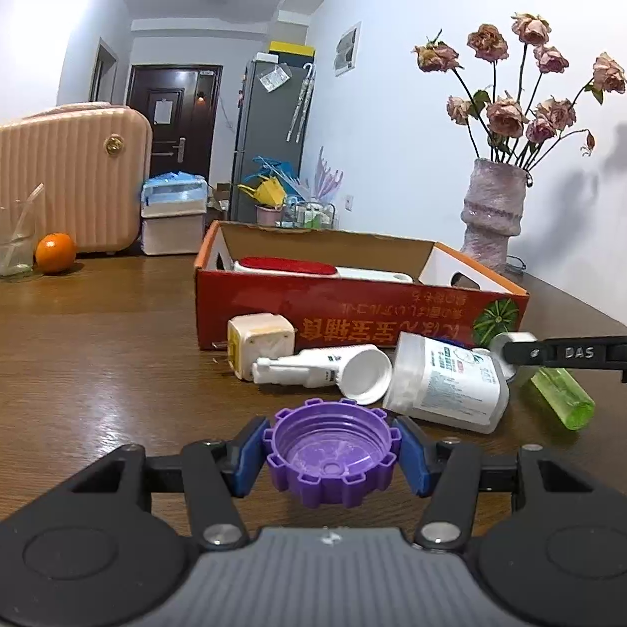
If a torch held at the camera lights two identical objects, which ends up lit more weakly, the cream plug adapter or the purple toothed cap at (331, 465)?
the cream plug adapter
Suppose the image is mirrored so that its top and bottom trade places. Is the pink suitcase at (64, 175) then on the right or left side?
left
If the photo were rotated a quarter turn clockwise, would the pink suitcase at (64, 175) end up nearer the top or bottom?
top
